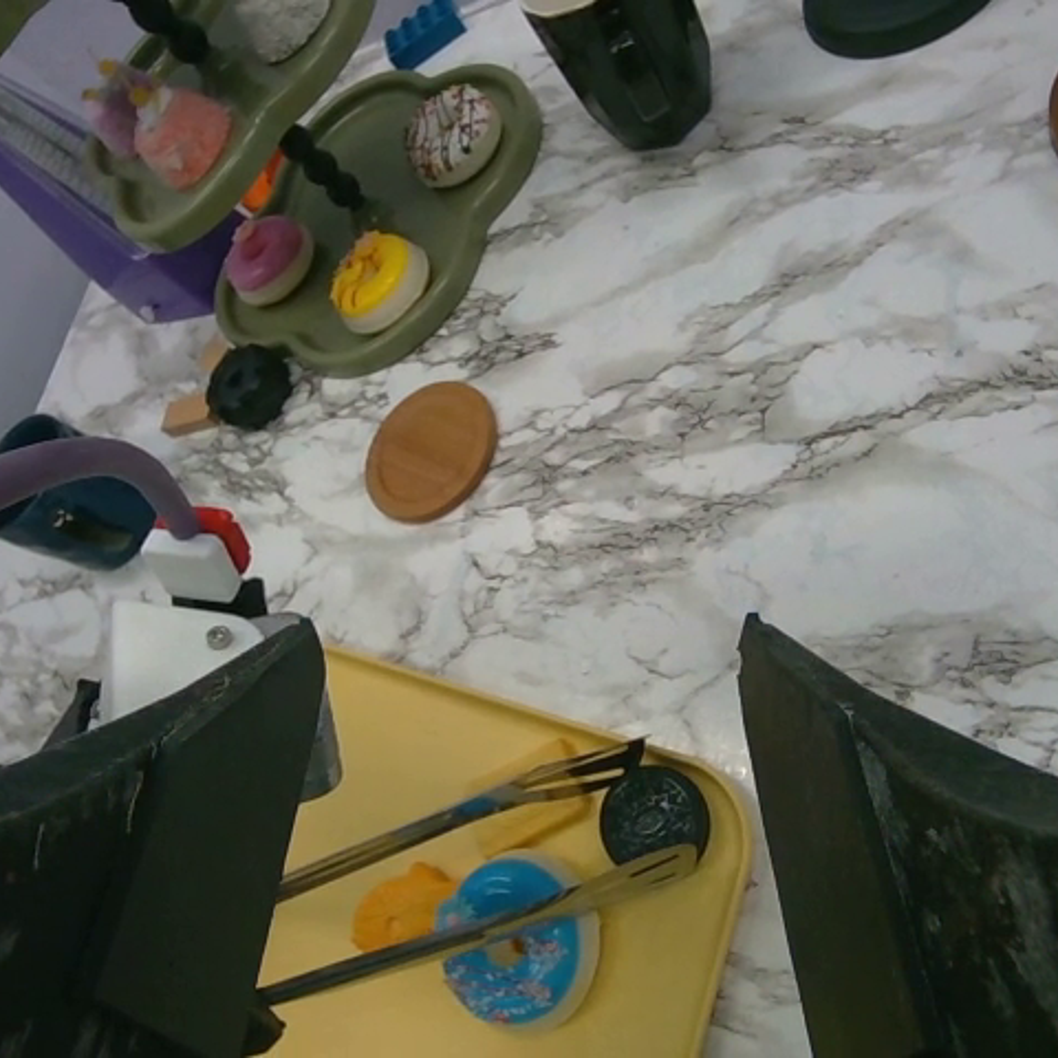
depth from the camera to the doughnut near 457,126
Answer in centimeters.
About 56.8 cm.

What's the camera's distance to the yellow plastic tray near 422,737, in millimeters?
About 436 mm.

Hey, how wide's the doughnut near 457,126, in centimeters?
About 6.7 cm.

